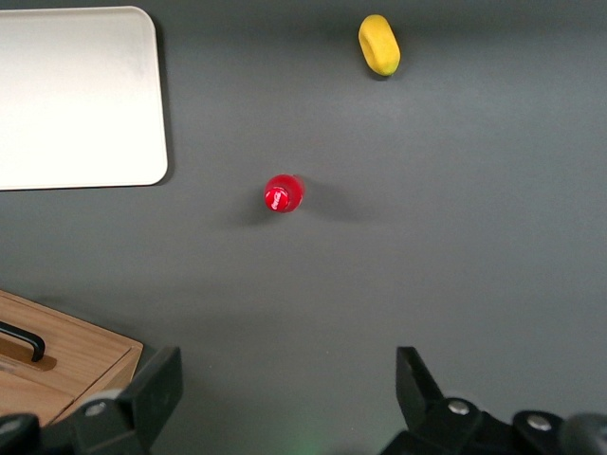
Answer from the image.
- distance between the cabinet at (x=66, y=365) and the spot at (x=554, y=292): 80 centimeters.
- depth to the spot at (x=554, y=292): 63 centimeters.
- camera depth of the cabinet at (x=66, y=365): 54 centimeters.
- the spot at (x=421, y=248) farther than the spot at (x=101, y=399) by: 51 centimeters.
- camera range to the spot at (x=370, y=134): 59 centimeters.
- sensor-to-spot at (x=492, y=46) distance: 56 centimeters.
